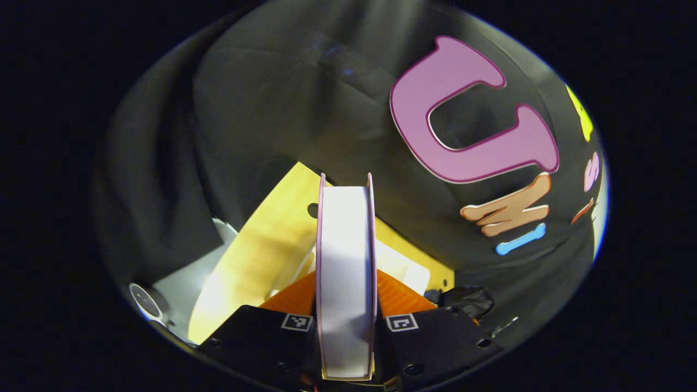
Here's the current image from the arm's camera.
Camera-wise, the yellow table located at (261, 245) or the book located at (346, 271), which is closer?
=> The book
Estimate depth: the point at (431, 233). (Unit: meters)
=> About 0.51 m
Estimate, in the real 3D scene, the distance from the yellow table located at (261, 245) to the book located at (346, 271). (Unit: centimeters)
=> About 29 cm
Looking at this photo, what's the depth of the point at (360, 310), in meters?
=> About 0.09 m
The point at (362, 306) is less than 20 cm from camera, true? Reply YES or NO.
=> YES
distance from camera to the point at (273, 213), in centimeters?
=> About 37 cm
